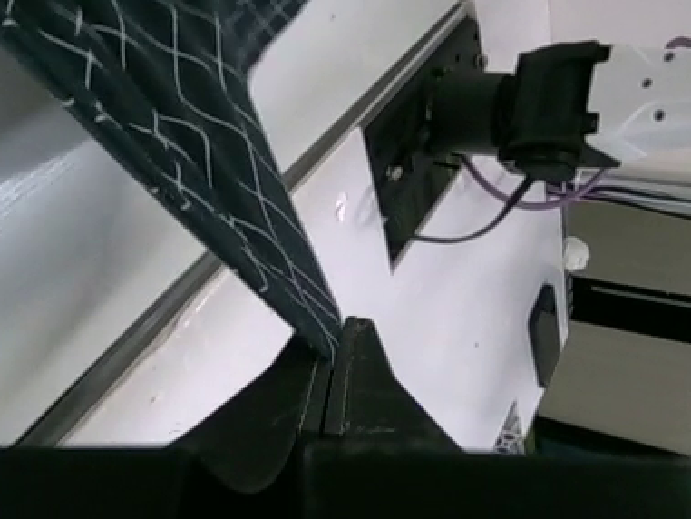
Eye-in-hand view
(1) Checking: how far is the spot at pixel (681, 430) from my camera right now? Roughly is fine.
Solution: Roughly 346 cm.
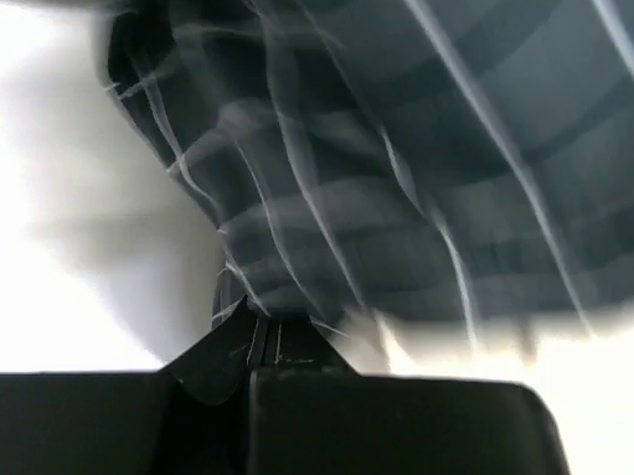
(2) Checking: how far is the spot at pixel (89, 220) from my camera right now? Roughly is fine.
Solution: Roughly 17 cm.
